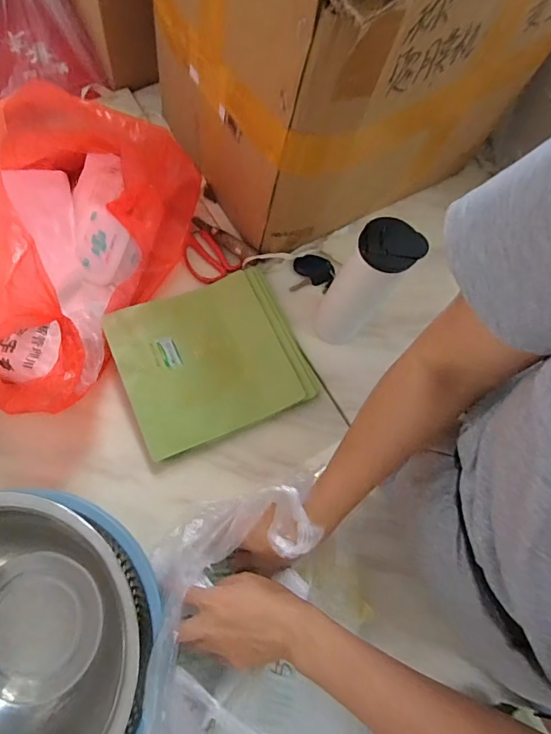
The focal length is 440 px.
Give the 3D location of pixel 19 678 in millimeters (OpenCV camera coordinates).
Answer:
(-303, 364, 477)

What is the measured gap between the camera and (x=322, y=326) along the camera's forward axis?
27.66 inches

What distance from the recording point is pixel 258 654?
39.9 centimetres

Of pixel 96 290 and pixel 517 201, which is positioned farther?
pixel 96 290

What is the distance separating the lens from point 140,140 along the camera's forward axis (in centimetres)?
53.3

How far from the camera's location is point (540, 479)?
237mm

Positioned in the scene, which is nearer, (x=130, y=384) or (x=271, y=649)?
(x=271, y=649)

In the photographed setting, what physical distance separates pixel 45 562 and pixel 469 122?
83.8cm

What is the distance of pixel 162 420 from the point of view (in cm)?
57.8

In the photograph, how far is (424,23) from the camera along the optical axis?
40.8cm

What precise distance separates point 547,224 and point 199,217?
0.58 metres

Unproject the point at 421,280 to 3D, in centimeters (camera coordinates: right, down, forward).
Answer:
(22.7, -14.2, 75.0)

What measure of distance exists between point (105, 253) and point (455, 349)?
0.51 m

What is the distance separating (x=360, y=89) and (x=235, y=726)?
0.59 metres

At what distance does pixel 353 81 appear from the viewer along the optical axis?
16.77 inches

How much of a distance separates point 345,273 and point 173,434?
1.234ft

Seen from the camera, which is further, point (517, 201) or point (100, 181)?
point (100, 181)

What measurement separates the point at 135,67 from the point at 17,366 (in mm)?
584

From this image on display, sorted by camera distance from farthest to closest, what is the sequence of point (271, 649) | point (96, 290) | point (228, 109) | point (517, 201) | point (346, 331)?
1. point (346, 331)
2. point (96, 290)
3. point (228, 109)
4. point (271, 649)
5. point (517, 201)

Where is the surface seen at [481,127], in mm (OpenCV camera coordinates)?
(297, -359, 697)

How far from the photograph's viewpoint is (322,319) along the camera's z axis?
2.317 feet

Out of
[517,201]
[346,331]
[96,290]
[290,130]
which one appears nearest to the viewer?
[517,201]

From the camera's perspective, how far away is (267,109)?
0.47m
